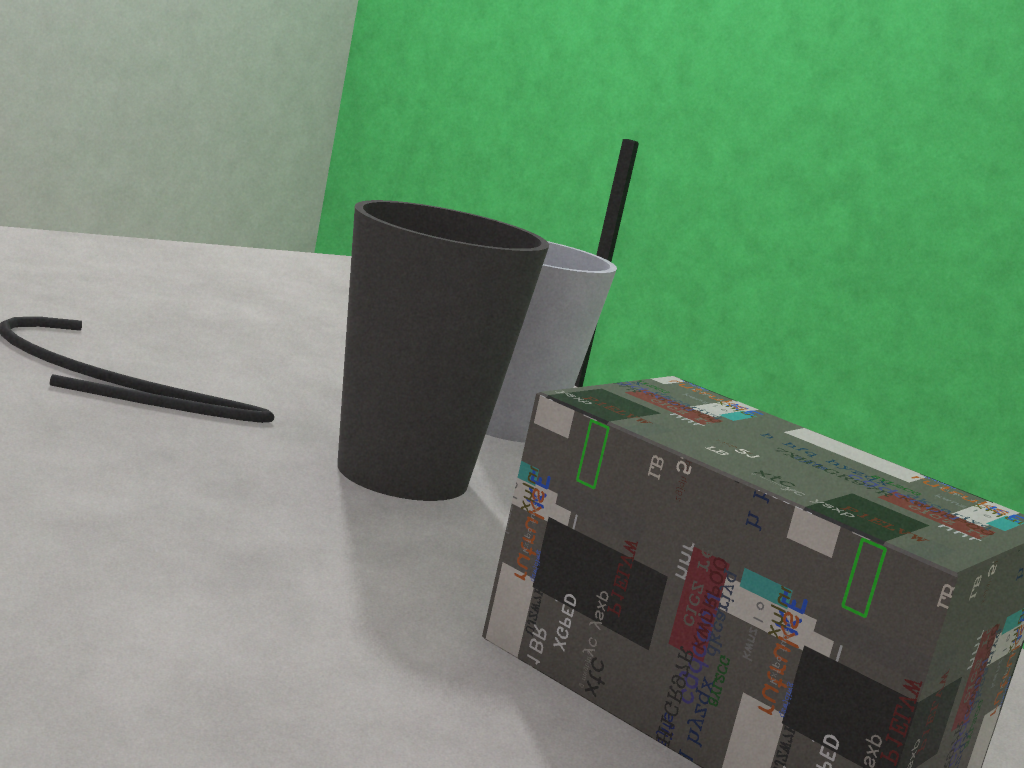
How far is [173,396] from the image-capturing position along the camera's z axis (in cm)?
57.2

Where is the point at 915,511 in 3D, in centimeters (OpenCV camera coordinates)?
(10.6, 3.3, 36.3)

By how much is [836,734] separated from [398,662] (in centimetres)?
12.3

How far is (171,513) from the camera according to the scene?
461 millimetres

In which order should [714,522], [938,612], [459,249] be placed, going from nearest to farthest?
1. [938,612]
2. [714,522]
3. [459,249]

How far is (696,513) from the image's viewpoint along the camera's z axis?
367mm

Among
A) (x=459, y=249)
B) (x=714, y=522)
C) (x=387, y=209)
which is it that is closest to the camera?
(x=714, y=522)

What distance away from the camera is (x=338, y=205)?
403.1 centimetres

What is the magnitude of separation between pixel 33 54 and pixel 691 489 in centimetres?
320.7

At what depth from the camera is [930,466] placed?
2918 mm

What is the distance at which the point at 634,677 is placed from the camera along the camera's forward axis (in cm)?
38.4

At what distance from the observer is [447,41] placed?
12.186 ft

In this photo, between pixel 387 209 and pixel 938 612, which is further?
pixel 387 209

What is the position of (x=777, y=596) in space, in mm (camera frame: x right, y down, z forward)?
(68, 54, 353)

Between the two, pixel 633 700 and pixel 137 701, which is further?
pixel 633 700

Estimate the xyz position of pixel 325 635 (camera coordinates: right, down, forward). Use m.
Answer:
(-0.054, 0.073, 0.401)

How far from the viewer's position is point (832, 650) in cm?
34.4

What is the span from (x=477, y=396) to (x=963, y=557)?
21.9 cm

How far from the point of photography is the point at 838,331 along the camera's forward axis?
9.951ft

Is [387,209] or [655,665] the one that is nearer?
[655,665]

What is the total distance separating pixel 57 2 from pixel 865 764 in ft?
10.758

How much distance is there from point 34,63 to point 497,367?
305.1 cm

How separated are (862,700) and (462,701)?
10.8cm
